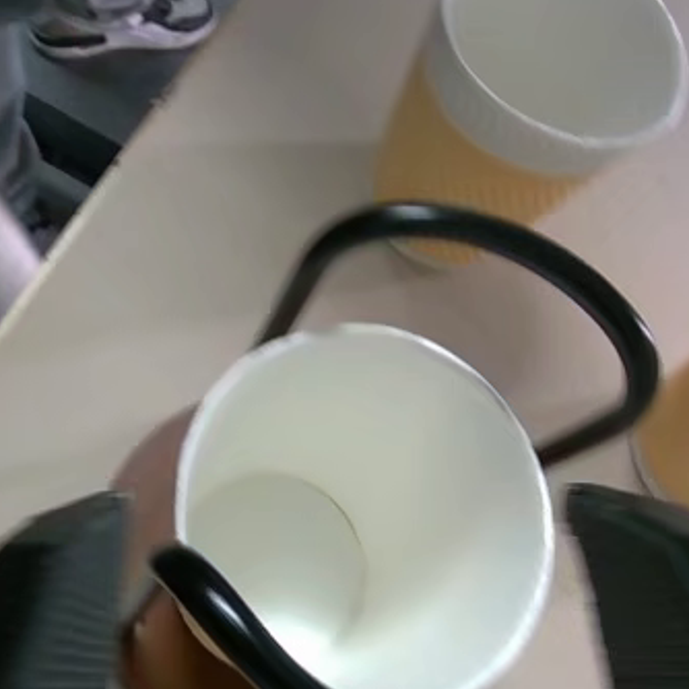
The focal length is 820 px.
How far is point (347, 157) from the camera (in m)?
0.290
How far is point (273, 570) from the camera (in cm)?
23.3
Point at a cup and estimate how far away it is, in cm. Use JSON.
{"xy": [547, 71], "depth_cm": 25.4}
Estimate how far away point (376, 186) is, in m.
0.274
